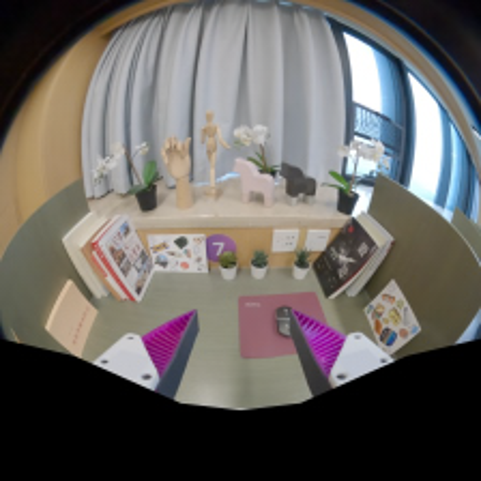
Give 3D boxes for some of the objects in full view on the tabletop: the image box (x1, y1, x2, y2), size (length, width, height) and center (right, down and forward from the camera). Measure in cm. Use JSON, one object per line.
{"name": "small potted succulent", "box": [251, 249, 268, 279], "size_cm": [5.1, 3.3, 9.6], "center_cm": [6.6, 9.0, 63.2]}
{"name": "small potted succulent", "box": [219, 251, 238, 279], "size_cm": [5.6, 3.5, 9.3], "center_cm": [-3.8, 9.3, 62.9]}

